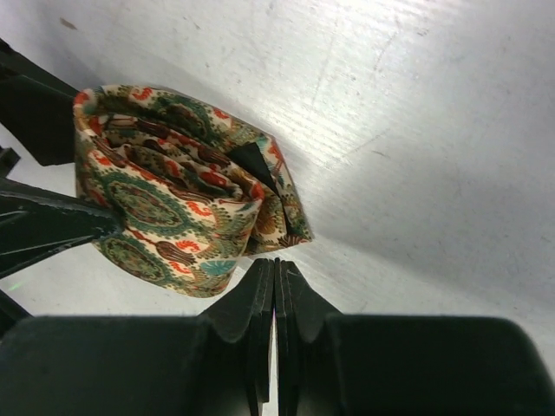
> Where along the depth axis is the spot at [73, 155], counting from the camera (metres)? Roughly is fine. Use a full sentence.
Looking through the camera, the spot at [73, 155] is about 0.20 m away.
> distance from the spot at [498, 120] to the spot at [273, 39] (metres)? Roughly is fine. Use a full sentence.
The distance separating the spot at [498, 120] and the spot at [273, 39] is roughly 0.09 m.
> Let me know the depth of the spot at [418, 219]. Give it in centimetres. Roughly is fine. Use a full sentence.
Measured from the camera, the spot at [418, 219] is 15 cm away.
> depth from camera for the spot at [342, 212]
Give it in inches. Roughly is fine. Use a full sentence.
The camera is separated from the spot at [342, 212] by 6 in.
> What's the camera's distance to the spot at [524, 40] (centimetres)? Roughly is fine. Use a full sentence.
The distance from the camera to the spot at [524, 40] is 11 cm.
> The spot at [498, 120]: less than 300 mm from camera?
Yes.
